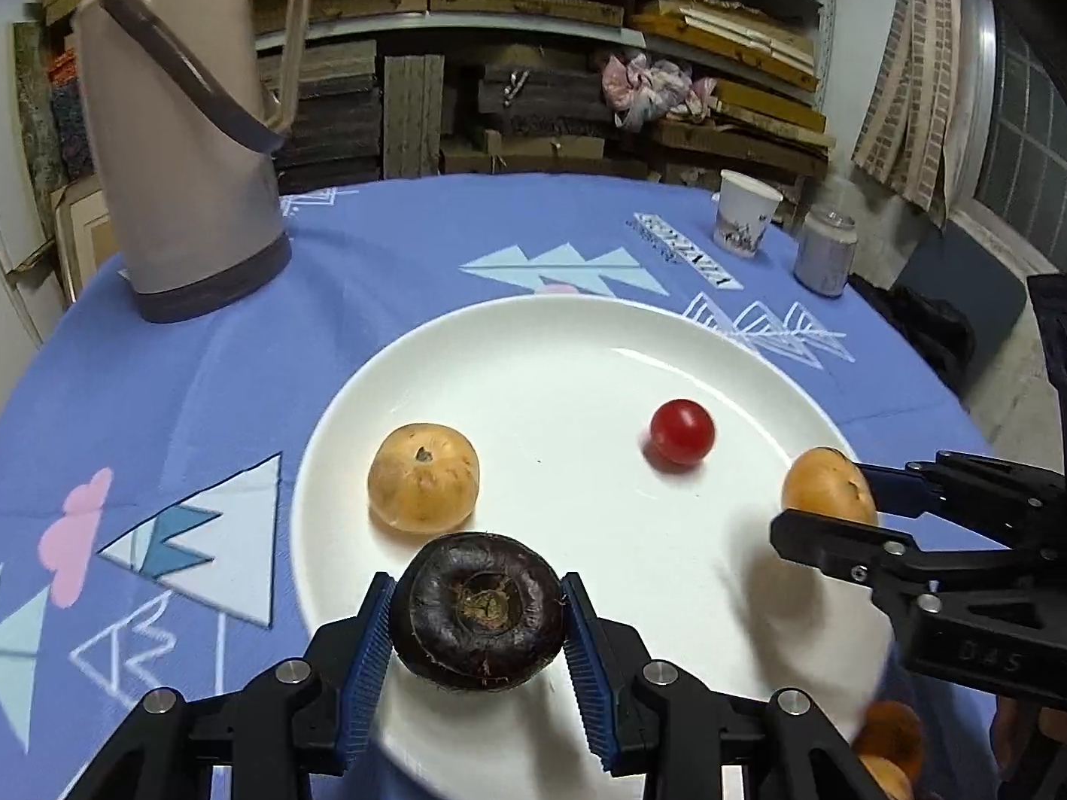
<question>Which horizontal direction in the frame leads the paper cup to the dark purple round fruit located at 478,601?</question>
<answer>Left</answer>
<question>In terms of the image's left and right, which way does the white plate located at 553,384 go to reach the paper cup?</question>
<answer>Right</answer>
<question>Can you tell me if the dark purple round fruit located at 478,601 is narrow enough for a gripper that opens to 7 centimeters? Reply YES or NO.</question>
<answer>YES</answer>
